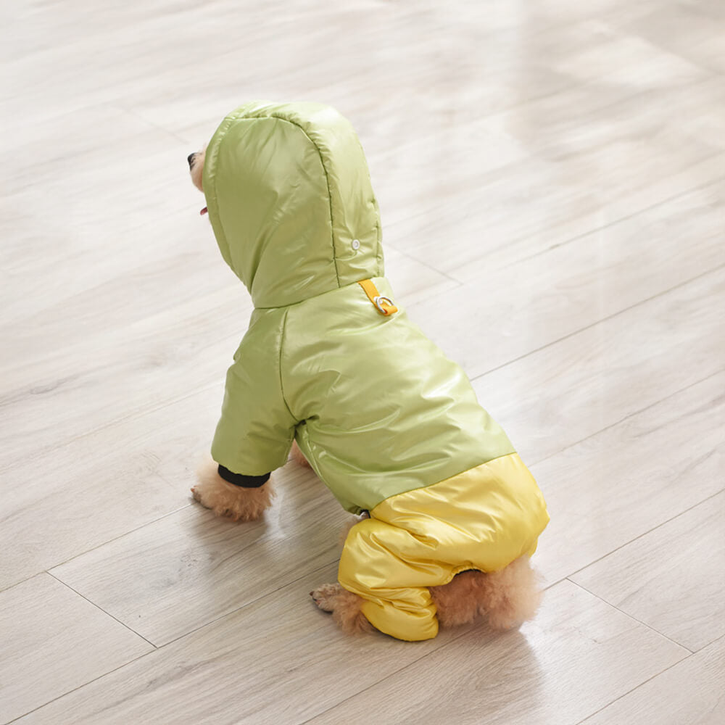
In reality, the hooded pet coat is 0.17 m wide.
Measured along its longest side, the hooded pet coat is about 0.42 m.
